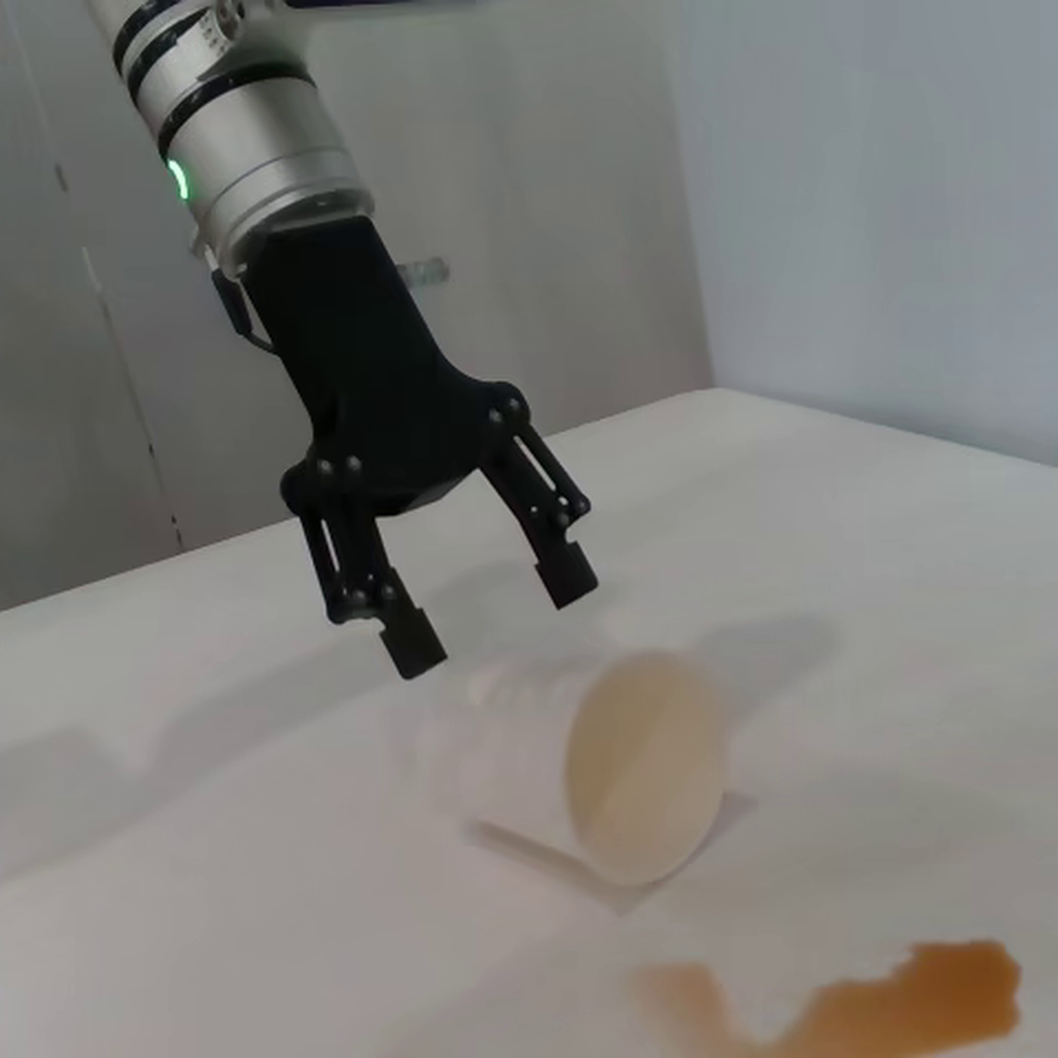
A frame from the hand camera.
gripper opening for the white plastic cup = 0.063 metres
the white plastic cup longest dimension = 0.111 metres
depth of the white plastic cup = 0.441 metres
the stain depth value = 0.336 metres
